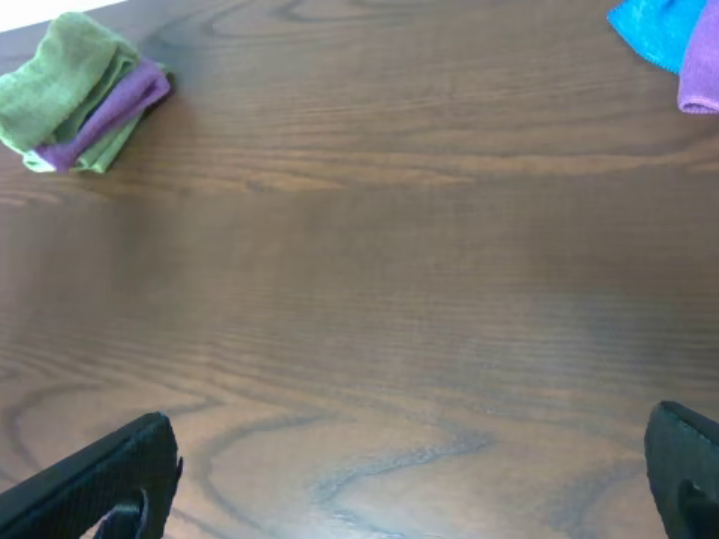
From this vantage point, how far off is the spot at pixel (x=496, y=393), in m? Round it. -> Maybe 0.28 metres.
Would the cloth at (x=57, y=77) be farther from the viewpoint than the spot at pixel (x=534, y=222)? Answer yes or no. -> yes
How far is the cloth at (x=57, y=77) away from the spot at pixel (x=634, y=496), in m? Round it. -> roughly 0.60 metres
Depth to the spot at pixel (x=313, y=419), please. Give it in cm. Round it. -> The spot at pixel (x=313, y=419) sits about 32 centimetres away.
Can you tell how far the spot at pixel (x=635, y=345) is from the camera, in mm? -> I'd estimate 259 millimetres.
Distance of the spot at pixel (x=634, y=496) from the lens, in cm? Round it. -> 23 centimetres from the camera.
